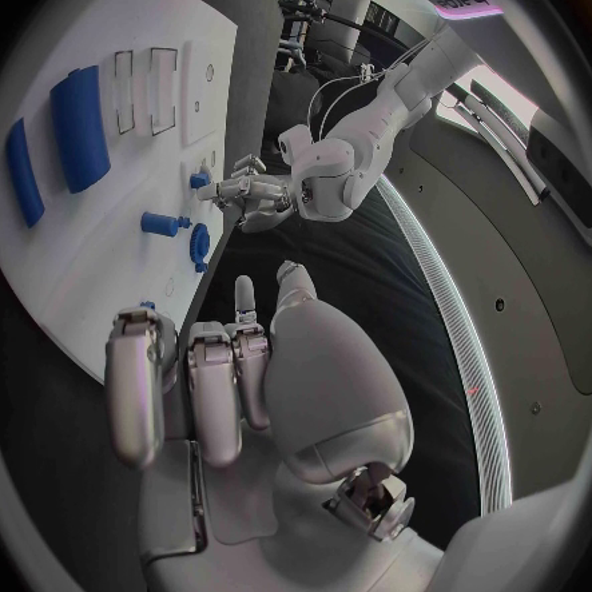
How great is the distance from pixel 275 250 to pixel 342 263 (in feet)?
1.470

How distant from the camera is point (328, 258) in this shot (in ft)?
3.778

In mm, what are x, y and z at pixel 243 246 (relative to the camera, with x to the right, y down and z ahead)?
(-292, -225, 975)

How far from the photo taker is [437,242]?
4.755ft

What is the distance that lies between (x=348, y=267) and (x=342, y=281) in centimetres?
13.2

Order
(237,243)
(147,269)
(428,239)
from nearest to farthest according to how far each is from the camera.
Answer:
(147,269)
(237,243)
(428,239)

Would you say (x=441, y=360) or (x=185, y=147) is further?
(x=441, y=360)

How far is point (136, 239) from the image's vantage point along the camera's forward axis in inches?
5.10

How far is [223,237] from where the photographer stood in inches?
19.10

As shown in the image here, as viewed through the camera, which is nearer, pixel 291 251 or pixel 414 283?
pixel 291 251

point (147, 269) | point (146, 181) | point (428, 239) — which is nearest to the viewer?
point (146, 181)

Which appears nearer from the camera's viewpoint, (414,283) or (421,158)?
(414,283)

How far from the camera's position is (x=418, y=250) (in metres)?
1.626

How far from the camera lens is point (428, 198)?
162.1cm

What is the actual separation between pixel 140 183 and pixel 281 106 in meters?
1.346

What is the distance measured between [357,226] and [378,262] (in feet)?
1.230

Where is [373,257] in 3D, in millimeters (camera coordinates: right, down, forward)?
(618, -249, 1353)

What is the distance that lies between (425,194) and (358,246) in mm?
1230

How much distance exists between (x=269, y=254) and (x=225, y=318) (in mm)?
412

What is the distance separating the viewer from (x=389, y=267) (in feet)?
4.448

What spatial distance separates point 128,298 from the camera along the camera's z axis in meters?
0.128

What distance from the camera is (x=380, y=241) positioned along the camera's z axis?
1.553 m

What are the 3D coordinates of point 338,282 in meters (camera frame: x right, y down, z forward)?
(0.256, -0.065, 1.063)
